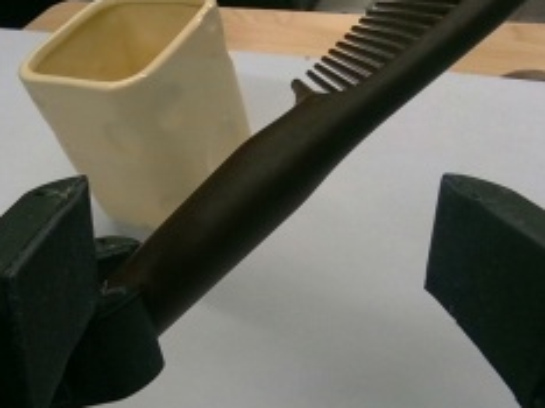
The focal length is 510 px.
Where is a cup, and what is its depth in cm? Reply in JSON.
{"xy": [131, 82], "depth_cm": 21.1}
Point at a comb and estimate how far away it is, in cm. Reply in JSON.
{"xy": [359, 82], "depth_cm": 9.6}
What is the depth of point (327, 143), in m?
0.096
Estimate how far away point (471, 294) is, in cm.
9.3
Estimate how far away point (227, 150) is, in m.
0.271
